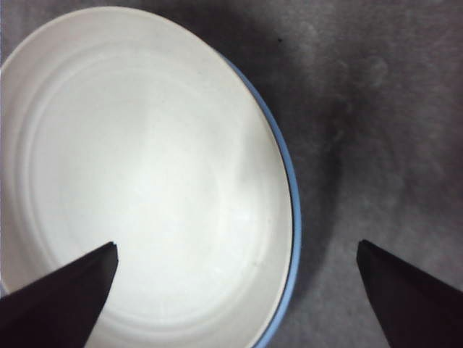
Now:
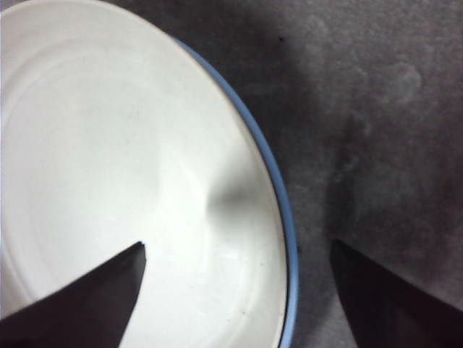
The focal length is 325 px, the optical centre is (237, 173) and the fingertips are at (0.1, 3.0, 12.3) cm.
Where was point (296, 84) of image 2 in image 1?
[293, 75]
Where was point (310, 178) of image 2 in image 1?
[306, 150]
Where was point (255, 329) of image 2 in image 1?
[265, 276]
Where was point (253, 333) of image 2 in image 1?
[264, 280]
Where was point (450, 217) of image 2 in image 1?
[415, 172]
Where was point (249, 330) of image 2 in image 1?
[260, 278]
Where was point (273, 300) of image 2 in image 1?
[280, 249]
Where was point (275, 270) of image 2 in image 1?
[282, 224]
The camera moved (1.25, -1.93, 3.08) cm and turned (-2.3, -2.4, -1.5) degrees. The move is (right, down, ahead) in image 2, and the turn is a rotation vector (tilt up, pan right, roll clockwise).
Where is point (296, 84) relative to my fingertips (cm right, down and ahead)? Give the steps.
Match in image 1: (293, 75)
Lens distortion: small
With the camera's turn undone = (293, 75) rotated by (2.3, 2.4, 1.5) degrees = (311, 61)
Disparity in y = 61 − 84 = -23 px
Pixels from centre = 61 − 173 = -112 px
Depth = (focal length × move down − pixels from centre × move ahead) ÷ disparity = (325 × (-1.93) − (-112) × 3.08) ÷ (-23) = (-627.25 − (-344.96)) ÷ (-23) = -282.29 ÷ (-23) = 12.3 cm
Right of the camera = (x − centre x) × depth ÷ focal length = (296 − 237) × 12.3 ÷ 325 = 2.2 cm
Down from the camera = (y − centre y) × depth ÷ focal length = (84 − 173) × 12.3 ÷ 325 = -3.4 cm
Offset = (right, down, depth) − fingertips = (2.2, -3.4, 12.3) − (0.1, 3.0, 12.3) = (2.1, -6.4, 0.0) cm
Between the fingers? no
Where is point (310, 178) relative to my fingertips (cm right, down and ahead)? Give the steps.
Match in image 1: (306, 150)
Lens distortion: small
With the camera's turn undone = (306, 150) rotated by (2.3, 2.4, 1.5) degrees = (321, 139)
Disparity in y = 139 − 178 = -39 px
Pixels from centre = 139 − 173 = -34 px
Depth = (focal length × move down − pixels from centre × move ahead) ÷ disparity = (325 × (-1.93) − (-34) × 3.08) ÷ (-39) = (-627.25 − (-104.72)) ÷ (-39) = -522.53 ÷ (-39) = 13.4 cm
Right of the camera = (x − centre x) × depth ÷ focal length = (310 − 237) × 13.4 ÷ 325 = 3.0 cm
Down from the camera = (y − centre y) × depth ÷ focal length = (178 − 173) × 13.4 ÷ 325 = 0.2 cm
Offset = (right, down, depth) − fingertips = (3.0, 0.2, 13.4) − (0.1, 3.0, 12.3) = (2.9, -2.8, 1.1) cm
Between the fingers? no
